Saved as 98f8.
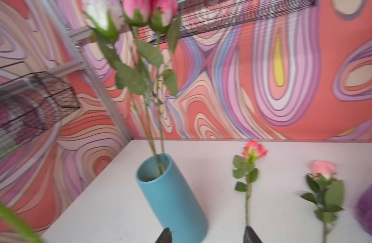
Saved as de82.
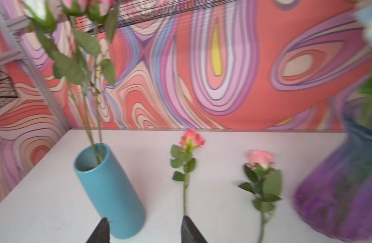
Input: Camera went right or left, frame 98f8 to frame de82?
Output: right
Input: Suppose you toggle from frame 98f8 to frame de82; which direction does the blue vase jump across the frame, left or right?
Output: left
